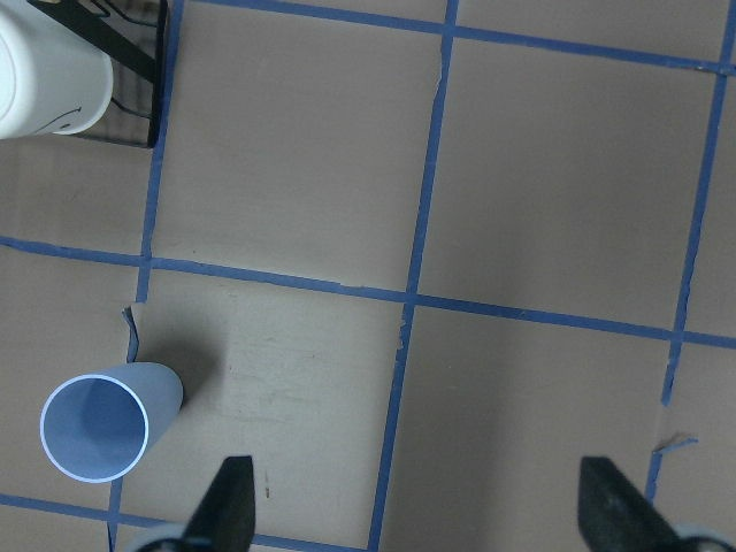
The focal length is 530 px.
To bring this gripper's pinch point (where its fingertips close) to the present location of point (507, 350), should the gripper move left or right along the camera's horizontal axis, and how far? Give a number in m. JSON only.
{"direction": "right", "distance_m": 0.110}

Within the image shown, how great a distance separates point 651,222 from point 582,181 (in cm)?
7.2

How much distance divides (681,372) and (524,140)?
0.250m

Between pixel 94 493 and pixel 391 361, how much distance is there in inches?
11.85

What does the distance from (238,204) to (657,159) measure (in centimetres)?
37.3

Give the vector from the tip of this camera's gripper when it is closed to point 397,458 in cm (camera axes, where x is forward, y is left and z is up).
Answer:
(32.5, -1.1, -10.6)

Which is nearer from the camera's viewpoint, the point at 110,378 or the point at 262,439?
the point at 110,378

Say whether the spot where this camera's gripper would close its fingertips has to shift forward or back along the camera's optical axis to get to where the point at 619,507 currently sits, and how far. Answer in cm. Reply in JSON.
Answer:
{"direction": "back", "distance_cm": 3.9}

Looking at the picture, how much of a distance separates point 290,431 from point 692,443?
14.35 inches

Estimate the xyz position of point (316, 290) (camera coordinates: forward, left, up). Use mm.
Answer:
(479, 49, -11)

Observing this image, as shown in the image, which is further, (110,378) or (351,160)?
(351,160)

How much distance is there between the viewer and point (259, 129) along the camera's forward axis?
47.4 cm

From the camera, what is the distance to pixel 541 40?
18.42 inches

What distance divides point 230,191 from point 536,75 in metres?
0.289

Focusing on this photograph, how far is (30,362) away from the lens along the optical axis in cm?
48.7

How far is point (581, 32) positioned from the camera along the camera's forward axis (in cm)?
46.7

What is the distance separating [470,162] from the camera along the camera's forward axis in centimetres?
47.3

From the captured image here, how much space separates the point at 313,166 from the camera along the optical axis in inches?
18.70

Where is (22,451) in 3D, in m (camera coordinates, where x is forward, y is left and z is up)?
(0.491, 0.323, -0.160)

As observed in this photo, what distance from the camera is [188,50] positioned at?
1.548 ft

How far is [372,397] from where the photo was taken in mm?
483

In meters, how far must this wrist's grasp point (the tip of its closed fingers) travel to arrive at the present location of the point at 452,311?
0.325

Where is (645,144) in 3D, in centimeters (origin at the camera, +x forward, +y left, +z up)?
(47.0, -24.2, 11.8)

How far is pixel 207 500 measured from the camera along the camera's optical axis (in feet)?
0.398
